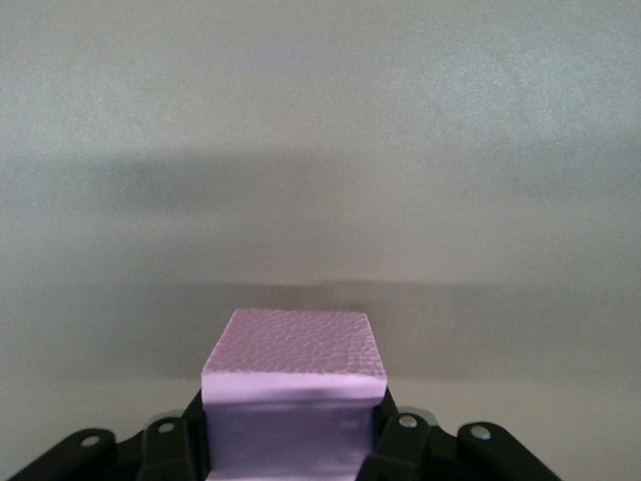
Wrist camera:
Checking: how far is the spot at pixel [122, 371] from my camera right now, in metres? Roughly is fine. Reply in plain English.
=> The distance between the lens and the spot at pixel [122, 371] is 0.26 m.
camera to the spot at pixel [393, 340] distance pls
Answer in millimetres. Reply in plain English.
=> The spot at pixel [393, 340] is at a depth of 237 mm.
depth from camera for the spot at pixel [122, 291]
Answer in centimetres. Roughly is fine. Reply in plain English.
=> The spot at pixel [122, 291] is at a depth of 24 cm.
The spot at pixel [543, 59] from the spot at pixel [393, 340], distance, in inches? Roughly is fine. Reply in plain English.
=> In the real scene, the spot at pixel [543, 59] and the spot at pixel [393, 340] are separated by 7 in, point to point.
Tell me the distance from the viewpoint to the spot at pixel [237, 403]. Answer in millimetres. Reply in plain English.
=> The spot at pixel [237, 403] appears at a camera distance of 120 mm.
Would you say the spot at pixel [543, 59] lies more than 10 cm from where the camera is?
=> yes
